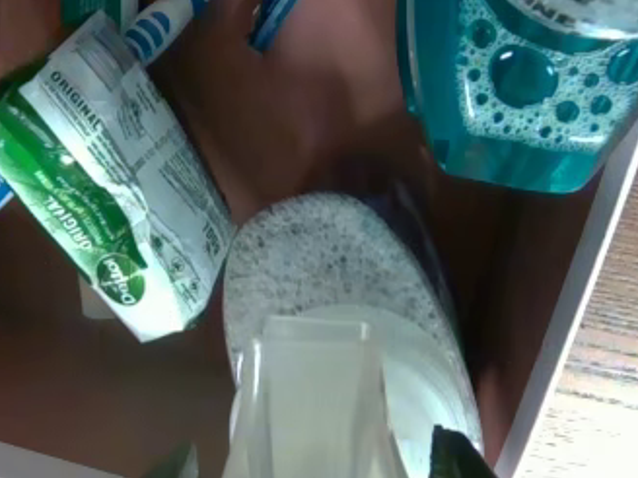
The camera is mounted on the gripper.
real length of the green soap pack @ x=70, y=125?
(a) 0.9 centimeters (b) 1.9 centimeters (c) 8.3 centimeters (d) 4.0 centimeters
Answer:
c
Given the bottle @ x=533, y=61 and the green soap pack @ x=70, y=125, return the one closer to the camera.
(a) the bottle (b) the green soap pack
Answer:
a
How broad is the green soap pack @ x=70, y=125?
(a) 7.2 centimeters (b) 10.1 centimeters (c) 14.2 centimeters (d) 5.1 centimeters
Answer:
d
